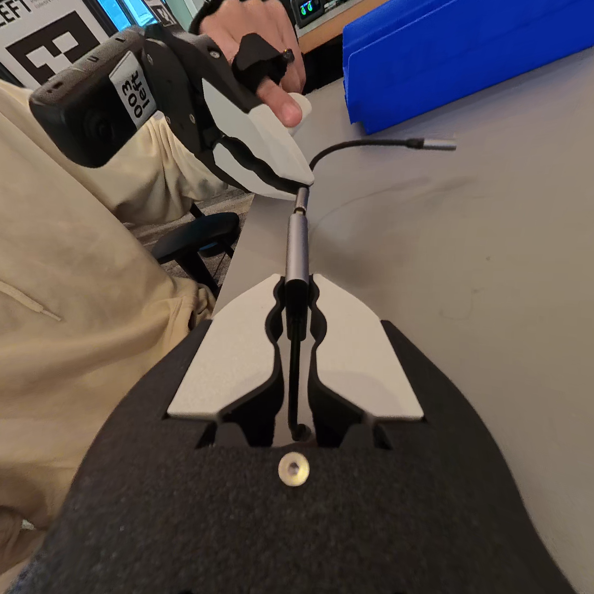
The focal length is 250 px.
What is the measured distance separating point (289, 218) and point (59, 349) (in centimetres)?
32.1

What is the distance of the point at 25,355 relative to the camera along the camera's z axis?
0.26 meters

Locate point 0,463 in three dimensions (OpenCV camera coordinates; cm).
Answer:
(-26.7, 15.0, 22.4)

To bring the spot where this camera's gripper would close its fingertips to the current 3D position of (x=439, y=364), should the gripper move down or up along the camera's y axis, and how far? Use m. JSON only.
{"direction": "down", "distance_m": 0.054}

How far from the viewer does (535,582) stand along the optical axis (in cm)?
3.7

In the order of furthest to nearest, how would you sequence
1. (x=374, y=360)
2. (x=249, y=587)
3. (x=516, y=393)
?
(x=516, y=393)
(x=374, y=360)
(x=249, y=587)

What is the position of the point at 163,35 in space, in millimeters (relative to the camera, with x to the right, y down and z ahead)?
(-88, -173, 165)

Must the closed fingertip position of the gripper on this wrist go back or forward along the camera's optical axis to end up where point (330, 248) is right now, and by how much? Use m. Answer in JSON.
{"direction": "forward", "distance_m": 0.126}

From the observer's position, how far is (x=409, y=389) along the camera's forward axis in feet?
0.23

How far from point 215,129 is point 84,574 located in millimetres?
242

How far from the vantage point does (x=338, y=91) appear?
55.8 cm

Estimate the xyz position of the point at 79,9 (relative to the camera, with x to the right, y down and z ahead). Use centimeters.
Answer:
(-42.5, -56.1, 48.6)

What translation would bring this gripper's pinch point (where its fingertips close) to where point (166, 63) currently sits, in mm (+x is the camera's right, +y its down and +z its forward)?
(-86, -146, 23)

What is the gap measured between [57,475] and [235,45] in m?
0.41

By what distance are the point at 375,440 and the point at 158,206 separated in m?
0.49

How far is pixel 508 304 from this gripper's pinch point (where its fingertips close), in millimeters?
145

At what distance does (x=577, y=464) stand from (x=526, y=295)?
96mm

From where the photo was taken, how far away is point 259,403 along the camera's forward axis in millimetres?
69

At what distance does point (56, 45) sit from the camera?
483mm

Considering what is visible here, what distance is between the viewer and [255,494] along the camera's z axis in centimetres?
4.6

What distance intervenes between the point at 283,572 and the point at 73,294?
1.312ft

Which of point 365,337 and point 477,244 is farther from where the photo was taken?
point 477,244

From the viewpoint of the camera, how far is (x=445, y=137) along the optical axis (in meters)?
0.30

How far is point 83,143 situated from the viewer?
16.1 cm

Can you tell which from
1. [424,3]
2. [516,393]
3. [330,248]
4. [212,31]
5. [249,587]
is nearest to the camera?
[249,587]

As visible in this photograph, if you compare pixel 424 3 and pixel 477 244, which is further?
pixel 424 3
